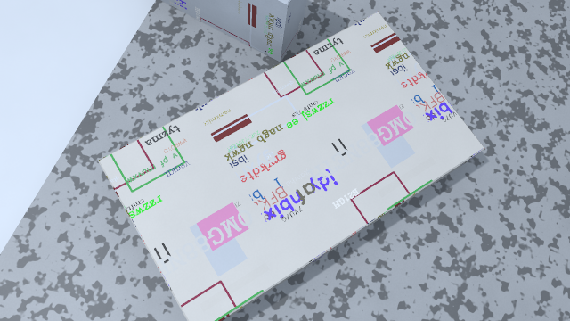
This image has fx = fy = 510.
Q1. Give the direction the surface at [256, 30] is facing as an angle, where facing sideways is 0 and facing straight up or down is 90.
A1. 0°

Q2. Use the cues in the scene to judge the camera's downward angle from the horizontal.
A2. 71°

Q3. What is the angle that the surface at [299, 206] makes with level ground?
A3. 0°

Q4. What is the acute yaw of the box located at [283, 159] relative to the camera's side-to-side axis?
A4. 33°

